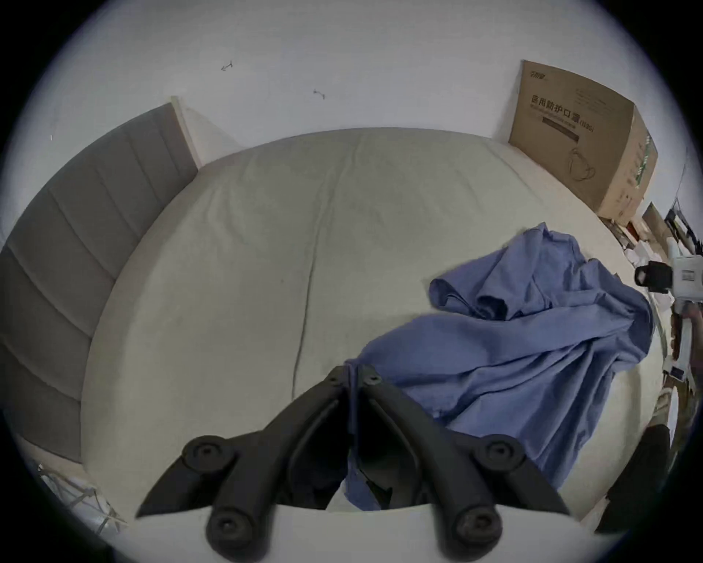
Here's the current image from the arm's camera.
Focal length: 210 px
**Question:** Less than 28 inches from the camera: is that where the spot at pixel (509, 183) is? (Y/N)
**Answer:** Y

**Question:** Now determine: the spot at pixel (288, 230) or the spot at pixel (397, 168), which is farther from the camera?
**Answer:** The spot at pixel (397, 168)

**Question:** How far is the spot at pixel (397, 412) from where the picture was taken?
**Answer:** Around 2.6 inches

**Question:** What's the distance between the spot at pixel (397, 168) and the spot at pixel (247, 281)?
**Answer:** Around 15.6 inches

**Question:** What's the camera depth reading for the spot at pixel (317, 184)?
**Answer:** Around 15.7 inches

